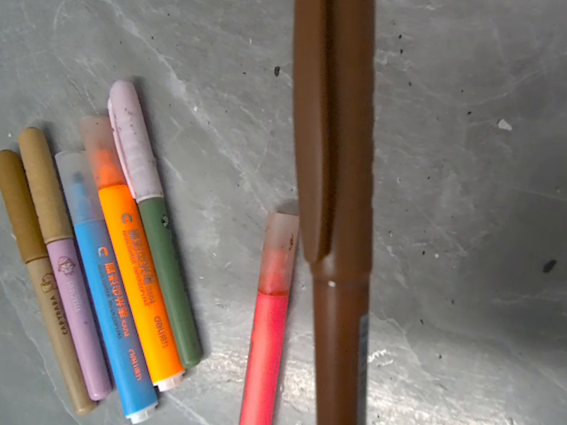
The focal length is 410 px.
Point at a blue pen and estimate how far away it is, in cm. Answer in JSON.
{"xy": [101, 267], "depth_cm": 20.2}
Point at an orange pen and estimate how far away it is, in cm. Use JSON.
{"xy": [121, 210], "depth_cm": 19.9}
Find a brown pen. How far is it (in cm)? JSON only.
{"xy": [8, 165], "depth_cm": 21.5}
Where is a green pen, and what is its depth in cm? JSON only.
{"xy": [133, 145], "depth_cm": 20.0}
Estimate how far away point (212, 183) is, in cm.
20.4
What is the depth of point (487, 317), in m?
0.180
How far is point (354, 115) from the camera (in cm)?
6.9
